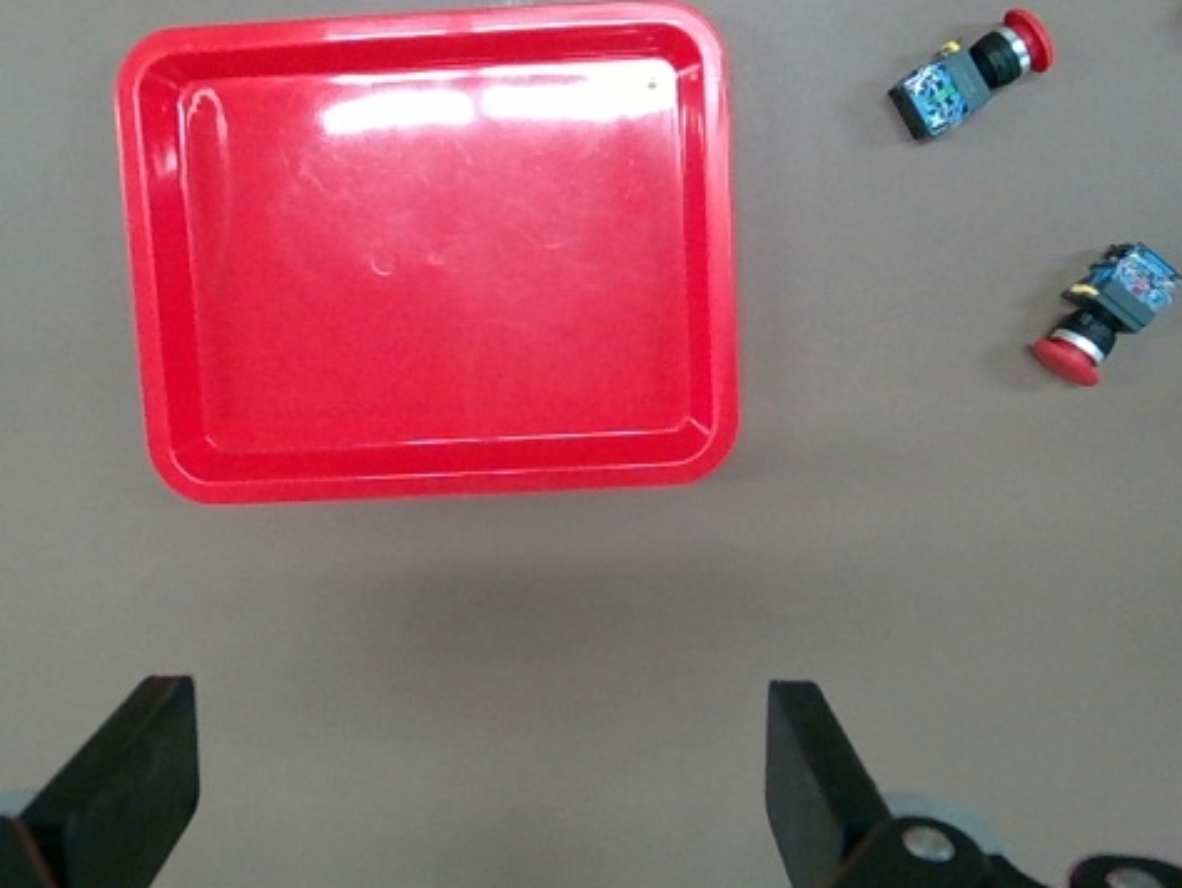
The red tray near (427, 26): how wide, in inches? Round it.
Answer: The red tray near (427, 26): about 13 inches.
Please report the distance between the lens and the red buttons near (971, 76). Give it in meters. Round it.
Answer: It's 0.51 meters away.
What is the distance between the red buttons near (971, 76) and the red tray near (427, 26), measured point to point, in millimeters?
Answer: I get 291 millimeters.
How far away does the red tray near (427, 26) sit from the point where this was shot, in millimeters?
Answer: Somewhere near 518 millimeters.
